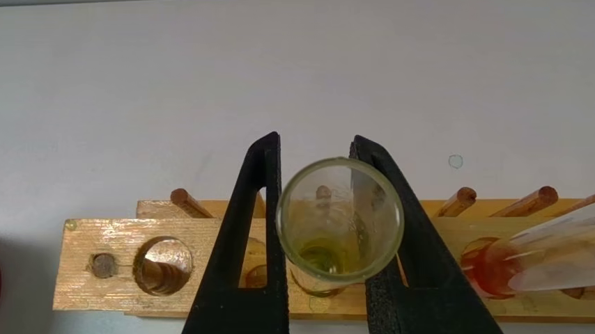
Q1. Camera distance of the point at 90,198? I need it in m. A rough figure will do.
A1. Approx. 0.28 m.

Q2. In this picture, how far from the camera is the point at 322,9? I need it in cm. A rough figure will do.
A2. Approx. 32 cm.

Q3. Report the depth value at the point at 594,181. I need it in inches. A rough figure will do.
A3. Approx. 10 in.

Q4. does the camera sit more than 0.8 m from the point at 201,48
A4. No.

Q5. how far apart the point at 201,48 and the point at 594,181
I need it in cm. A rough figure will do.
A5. Approx. 26 cm.

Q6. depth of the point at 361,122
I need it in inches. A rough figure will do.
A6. Approx. 11 in.

